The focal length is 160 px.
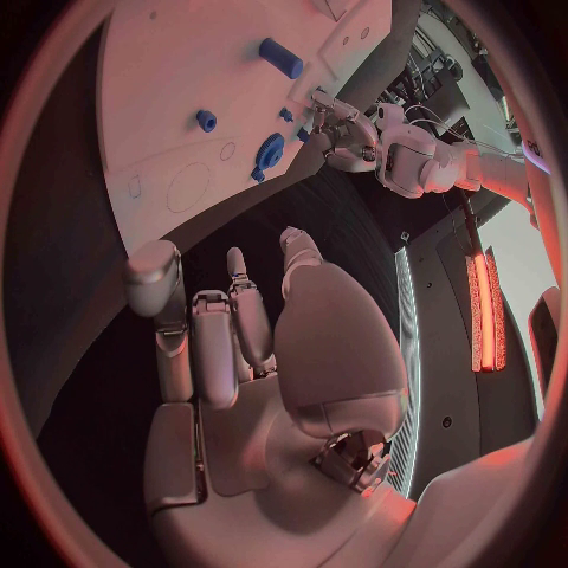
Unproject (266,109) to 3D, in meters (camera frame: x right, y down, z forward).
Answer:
(-0.017, -0.180, 0.159)

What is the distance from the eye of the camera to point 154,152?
0.286ft

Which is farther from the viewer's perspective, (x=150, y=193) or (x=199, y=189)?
(x=199, y=189)

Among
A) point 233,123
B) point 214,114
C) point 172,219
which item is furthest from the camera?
point 172,219

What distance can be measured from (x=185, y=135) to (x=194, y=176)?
0.062 m

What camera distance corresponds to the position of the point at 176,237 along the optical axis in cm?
22.2

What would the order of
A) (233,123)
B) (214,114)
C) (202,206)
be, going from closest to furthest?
(214,114)
(233,123)
(202,206)

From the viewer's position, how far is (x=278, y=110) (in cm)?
17.7

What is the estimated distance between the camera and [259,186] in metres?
0.360

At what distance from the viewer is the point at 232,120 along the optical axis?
135mm

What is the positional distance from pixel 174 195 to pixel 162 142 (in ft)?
0.230

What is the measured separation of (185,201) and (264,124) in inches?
5.47

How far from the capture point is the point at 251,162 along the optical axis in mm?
239

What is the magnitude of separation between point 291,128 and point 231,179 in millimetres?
138

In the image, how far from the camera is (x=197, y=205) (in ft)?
0.675

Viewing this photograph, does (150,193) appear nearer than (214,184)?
Yes

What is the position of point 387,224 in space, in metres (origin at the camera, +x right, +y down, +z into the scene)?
(1.678, -0.733, 2.078)

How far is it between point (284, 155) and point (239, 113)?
20.8cm

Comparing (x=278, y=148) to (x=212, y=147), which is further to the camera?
(x=278, y=148)

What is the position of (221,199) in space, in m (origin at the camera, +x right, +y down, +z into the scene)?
(-0.103, -0.119, 0.257)

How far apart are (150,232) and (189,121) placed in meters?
0.118

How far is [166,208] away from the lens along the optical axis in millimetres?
153

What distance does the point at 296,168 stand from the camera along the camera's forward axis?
472 millimetres
